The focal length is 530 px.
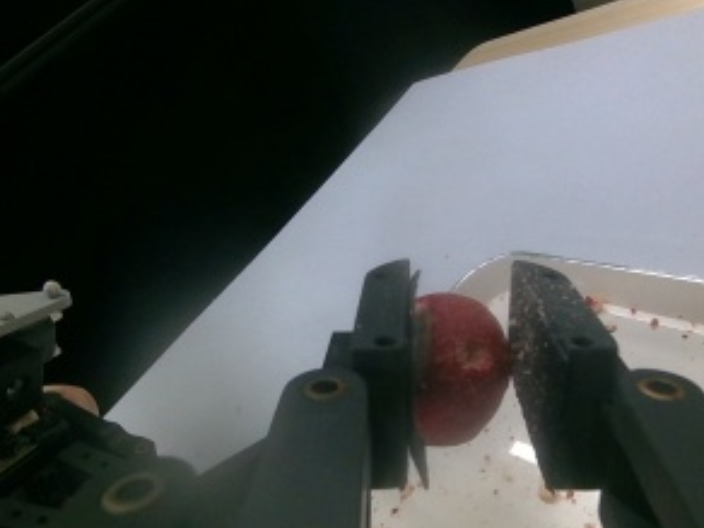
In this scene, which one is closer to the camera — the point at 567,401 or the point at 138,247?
the point at 567,401

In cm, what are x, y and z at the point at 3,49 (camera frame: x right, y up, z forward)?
(-60.2, 37.5, 99.4)

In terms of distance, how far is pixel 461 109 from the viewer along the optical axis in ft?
1.530

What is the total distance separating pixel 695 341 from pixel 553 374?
0.433 feet

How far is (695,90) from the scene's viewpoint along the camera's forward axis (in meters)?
0.267

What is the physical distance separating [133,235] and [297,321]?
0.787 meters

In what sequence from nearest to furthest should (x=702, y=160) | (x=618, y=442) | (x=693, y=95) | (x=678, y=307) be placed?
(x=618, y=442)
(x=678, y=307)
(x=702, y=160)
(x=693, y=95)

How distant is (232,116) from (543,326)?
3.611 ft

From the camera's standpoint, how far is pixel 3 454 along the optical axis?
0.663 feet

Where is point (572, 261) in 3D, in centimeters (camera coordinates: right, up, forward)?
(9.4, 0.1, 21.4)

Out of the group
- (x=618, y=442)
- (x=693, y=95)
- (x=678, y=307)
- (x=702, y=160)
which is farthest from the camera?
(x=693, y=95)

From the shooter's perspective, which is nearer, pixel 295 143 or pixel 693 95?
pixel 693 95

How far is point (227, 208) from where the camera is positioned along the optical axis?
112.0 centimetres

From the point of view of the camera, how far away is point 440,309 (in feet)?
0.304

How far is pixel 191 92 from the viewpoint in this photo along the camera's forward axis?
1080 mm

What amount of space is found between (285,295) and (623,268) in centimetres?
29.2

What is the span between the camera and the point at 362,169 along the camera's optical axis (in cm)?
52.4

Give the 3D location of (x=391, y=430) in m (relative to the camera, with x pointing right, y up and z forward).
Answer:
(0.006, -0.024, 0.076)

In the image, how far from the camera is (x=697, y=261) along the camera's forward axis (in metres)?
0.195

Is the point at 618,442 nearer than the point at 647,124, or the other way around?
the point at 618,442

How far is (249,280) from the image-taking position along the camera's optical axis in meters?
0.515

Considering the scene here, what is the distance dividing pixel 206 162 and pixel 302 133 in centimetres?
20.6

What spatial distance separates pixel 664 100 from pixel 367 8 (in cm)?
98.8
